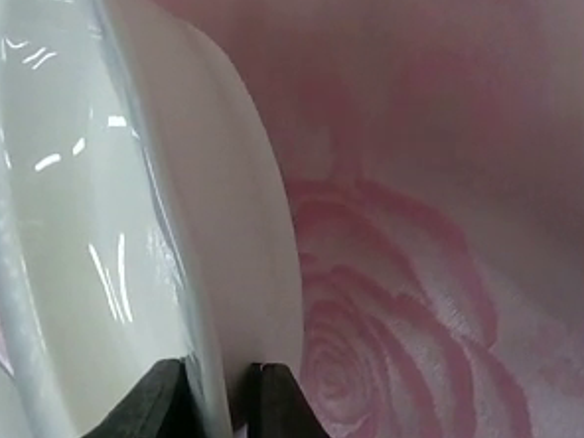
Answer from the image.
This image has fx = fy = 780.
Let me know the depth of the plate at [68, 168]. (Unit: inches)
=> roughly 9.8 in
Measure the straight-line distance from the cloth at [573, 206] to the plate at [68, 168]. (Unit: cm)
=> roughly 16.3 cm
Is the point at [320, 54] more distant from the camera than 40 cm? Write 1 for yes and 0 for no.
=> 0
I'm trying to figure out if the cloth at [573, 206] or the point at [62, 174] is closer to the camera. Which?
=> the cloth at [573, 206]
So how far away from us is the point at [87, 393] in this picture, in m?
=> roughly 0.252 m
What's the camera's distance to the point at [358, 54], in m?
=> roughly 0.177 m
